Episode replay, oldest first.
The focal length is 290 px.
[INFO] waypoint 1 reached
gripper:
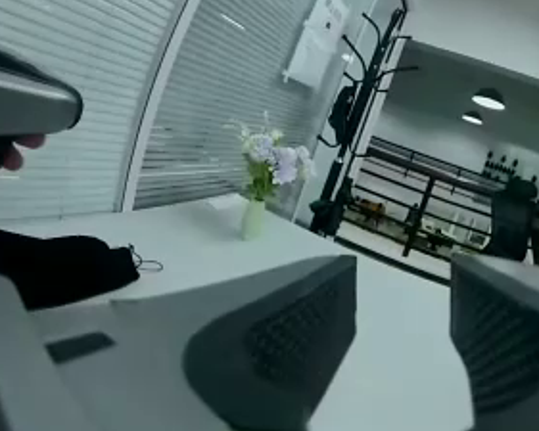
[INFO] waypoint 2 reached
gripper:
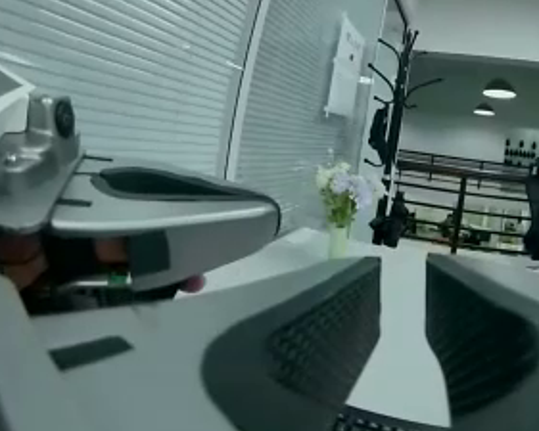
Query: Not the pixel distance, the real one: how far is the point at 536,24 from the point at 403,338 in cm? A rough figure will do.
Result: 294
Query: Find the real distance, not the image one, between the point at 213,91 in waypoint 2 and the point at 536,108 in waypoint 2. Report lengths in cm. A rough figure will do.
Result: 473
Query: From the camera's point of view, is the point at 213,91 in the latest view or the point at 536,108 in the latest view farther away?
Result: point at 536,108 in the latest view
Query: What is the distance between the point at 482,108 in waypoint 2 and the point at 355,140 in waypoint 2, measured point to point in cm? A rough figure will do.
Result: 337
